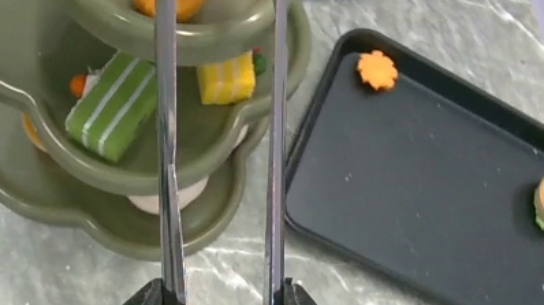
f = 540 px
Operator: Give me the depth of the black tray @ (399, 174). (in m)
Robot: 0.559 m
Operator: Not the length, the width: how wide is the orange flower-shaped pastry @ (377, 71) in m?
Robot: 0.044 m
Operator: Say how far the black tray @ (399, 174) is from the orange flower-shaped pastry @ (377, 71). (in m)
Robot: 0.111 m
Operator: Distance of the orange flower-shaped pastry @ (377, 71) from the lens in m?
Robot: 0.564 m
